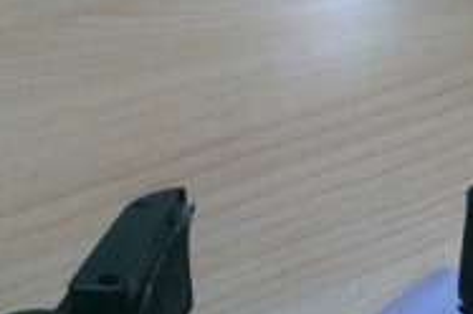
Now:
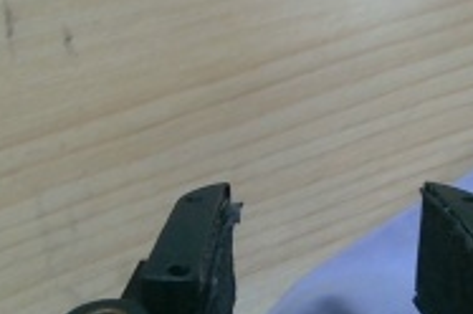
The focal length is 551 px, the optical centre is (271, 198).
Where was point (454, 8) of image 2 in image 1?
[349, 107]
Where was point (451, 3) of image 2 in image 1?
[347, 103]
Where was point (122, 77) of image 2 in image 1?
[38, 174]
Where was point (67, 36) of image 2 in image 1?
out of view
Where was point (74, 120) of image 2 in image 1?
out of view
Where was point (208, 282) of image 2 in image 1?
on the gripper
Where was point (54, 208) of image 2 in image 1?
out of view
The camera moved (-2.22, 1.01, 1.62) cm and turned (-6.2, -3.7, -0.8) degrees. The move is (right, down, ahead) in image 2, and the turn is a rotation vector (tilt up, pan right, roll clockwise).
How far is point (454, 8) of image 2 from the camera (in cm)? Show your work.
In image 1: (349, 107)
Lens distortion: small
Corrected for the turn = (349, 107) rotated by (6.2, 3.7, 0.8) degrees = (390, 44)
Shift in x = 390 − 454 = -64 px
Pixels from centre = 390 − 271 = 119 px
Depth = (focal length × move right − pixels from centre × move ahead) ÷ shift = (551 × (-2.22) − 119 × 1.62) ÷ (-64) = (-1223.22 − 192.78) ÷ (-64) = -1416 ÷ (-64) = 22.1 cm
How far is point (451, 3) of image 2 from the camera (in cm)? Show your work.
In image 1: (347, 103)
Lens distortion: small
Corrected for the turn = (347, 103) rotated by (6.2, 3.7, 0.8) degrees = (388, 40)
Shift in x = 388 − 451 = -63 px
Pixels from centre = 388 − 271 = 117 px
Depth = (focal length × move right − pixels from centre × move ahead) ÷ shift = (551 × (-2.22) − 117 × 1.62) ÷ (-63) = (-1223.22 − 189.54) ÷ (-63) = -1412.76 ÷ (-63) = 22.4 cm
